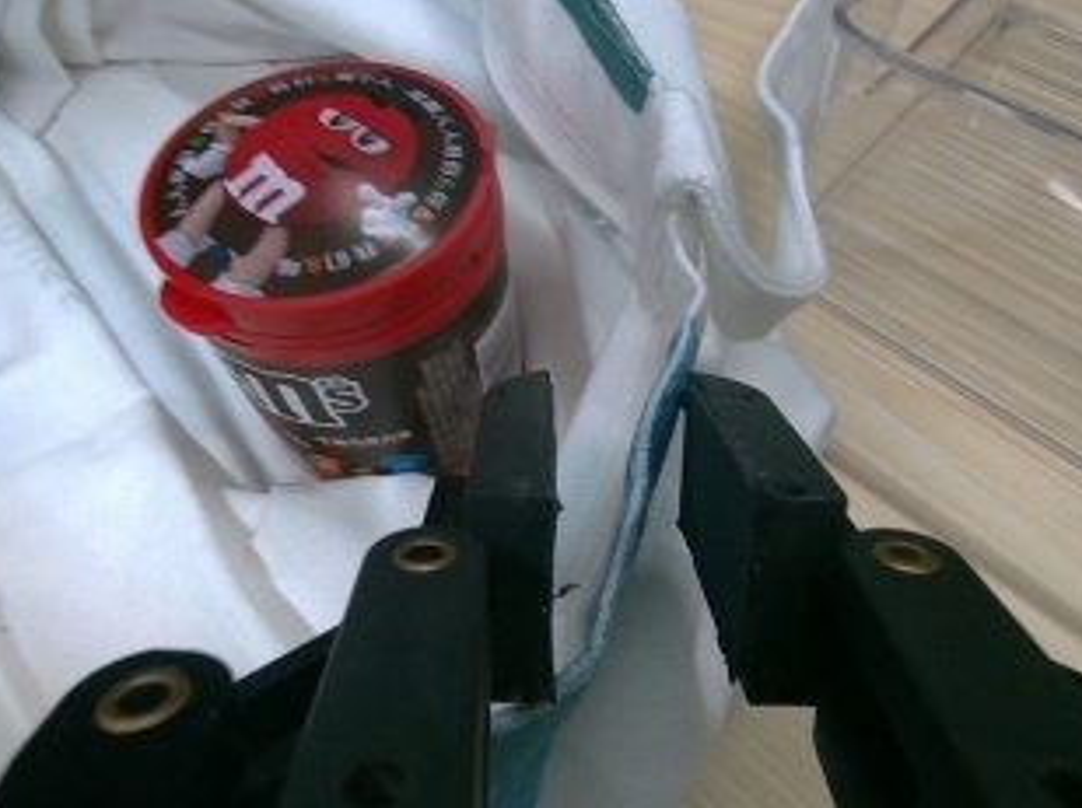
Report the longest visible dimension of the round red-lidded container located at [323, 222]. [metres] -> My estimate is 0.084 metres.
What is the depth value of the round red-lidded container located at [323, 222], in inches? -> Depth: 5.0 inches.
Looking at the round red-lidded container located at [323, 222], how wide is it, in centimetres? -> I'd say 5.8 centimetres.
